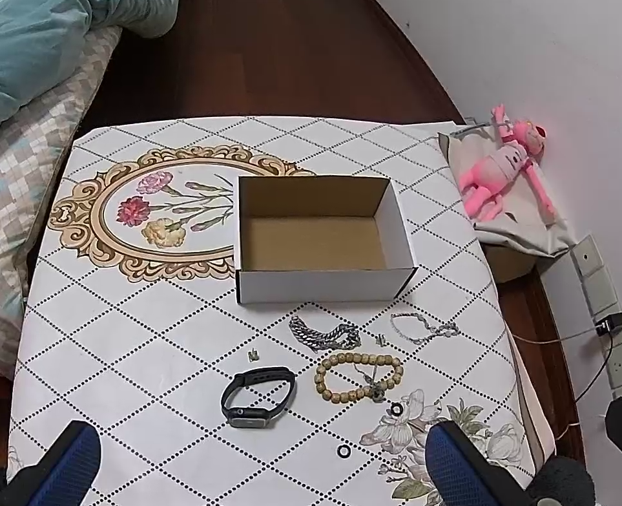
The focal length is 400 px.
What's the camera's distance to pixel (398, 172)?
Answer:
21.7 inches.
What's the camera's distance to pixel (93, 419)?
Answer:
12.5 inches.
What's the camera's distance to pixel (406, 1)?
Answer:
59.5 inches.
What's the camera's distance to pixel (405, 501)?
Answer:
12.7 inches.
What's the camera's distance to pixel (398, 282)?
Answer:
15.9 inches.
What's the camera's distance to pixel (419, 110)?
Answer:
55.3 inches.
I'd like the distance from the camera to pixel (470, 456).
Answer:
3.4 inches.
